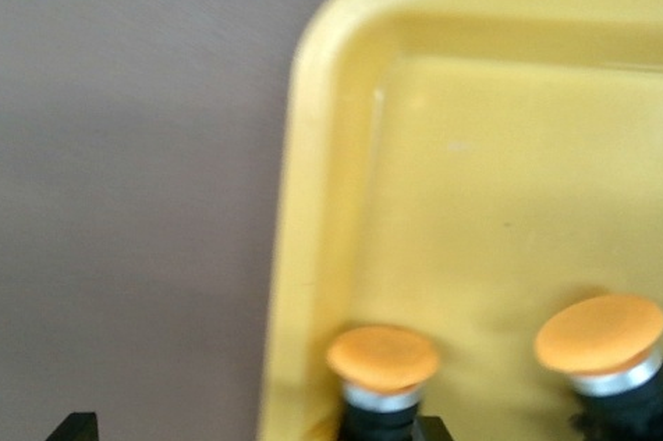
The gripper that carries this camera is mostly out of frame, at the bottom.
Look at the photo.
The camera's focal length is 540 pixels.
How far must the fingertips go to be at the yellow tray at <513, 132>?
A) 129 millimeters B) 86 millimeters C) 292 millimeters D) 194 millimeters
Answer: A
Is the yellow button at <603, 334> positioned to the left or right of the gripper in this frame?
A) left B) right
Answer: B
